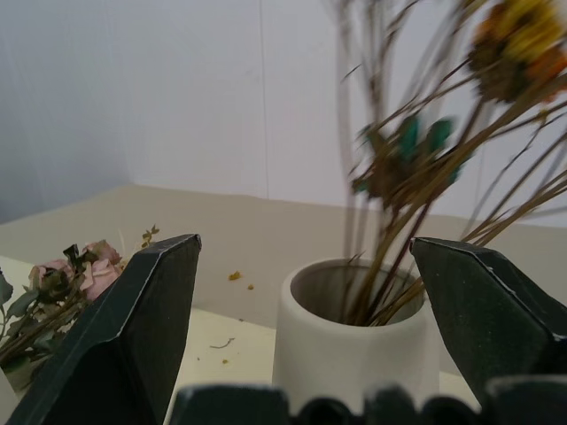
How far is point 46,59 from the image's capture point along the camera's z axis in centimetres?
89.6

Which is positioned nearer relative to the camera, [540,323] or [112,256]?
[540,323]

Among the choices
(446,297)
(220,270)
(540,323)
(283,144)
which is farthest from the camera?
(283,144)

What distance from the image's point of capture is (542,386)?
5.2cm

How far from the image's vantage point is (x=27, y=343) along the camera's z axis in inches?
10.60

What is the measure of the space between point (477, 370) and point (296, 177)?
0.641m

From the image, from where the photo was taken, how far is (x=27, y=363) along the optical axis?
269 mm

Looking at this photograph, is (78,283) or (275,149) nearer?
(78,283)

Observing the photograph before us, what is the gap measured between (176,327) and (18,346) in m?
0.266

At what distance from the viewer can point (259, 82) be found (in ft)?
2.262

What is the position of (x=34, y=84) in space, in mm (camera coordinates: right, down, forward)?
(-666, -345, 938)

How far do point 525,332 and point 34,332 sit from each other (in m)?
0.328

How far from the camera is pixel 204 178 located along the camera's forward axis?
2.632 ft

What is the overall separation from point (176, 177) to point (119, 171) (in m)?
0.183

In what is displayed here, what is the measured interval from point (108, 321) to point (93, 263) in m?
0.295

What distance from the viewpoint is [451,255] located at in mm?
85

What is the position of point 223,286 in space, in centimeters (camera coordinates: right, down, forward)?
(-6.8, 9.1, 42.7)

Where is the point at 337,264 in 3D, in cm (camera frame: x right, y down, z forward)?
(2.5, 2.3, 15.2)

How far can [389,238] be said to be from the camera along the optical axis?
0.429 ft

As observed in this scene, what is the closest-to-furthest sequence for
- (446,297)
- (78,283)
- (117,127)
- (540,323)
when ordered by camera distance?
(540,323)
(446,297)
(78,283)
(117,127)

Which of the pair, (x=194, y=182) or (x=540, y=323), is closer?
(x=540, y=323)

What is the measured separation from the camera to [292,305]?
0.144m

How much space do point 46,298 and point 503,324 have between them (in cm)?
32.9
